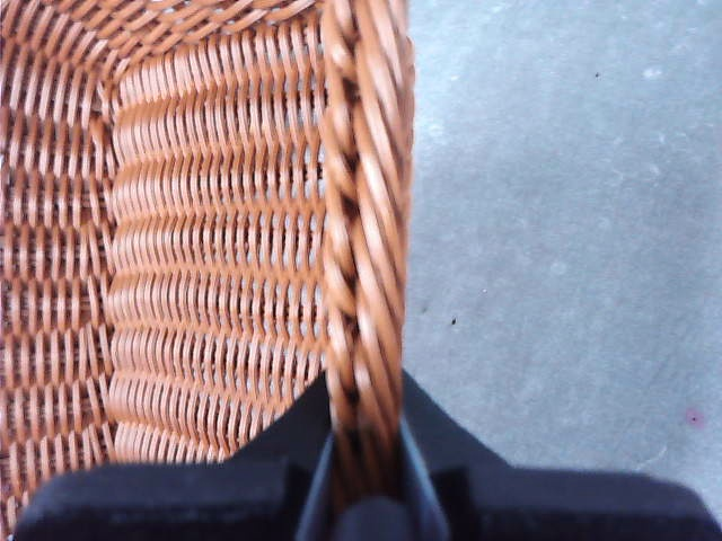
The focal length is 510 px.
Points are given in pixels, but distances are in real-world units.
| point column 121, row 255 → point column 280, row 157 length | 10 centimetres |
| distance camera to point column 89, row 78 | 23 centimetres |
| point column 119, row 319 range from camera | 23 centimetres |
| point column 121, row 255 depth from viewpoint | 23 centimetres |
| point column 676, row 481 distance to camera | 30 centimetres |
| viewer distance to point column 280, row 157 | 18 centimetres |
